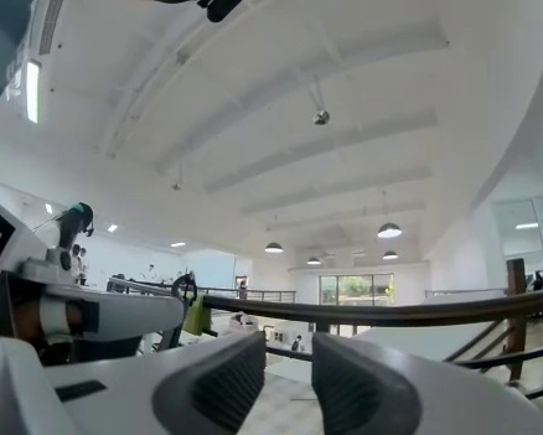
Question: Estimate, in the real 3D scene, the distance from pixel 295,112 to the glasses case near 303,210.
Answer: I can't see the glasses case here.

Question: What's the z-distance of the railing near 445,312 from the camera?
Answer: That's 0.43 metres.

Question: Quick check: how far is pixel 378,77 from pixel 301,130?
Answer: ~1.58 metres

